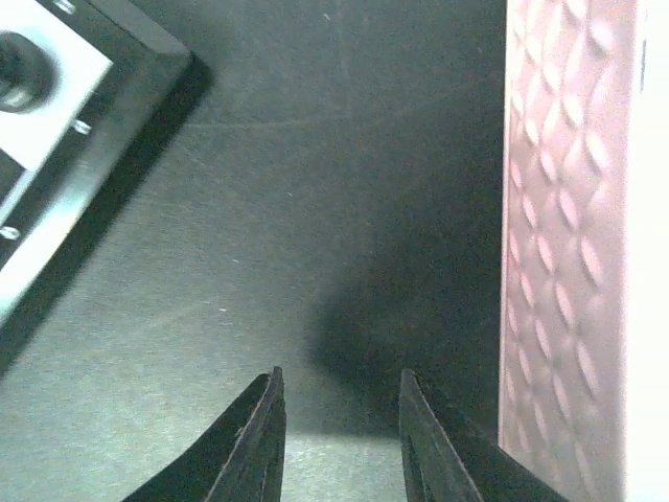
[INFO] the surface at (469, 112) observed depth: 0.104 m
[INFO] camera proximity the surface at (41, 78) vs the surface at (18, 340): the surface at (41, 78)
[INFO] camera range to the surface at (548, 101): 0.079 m
[INFO] the surface at (353, 234) camera depth: 0.109 m
[INFO] depth at the surface at (460, 370): 0.109 m
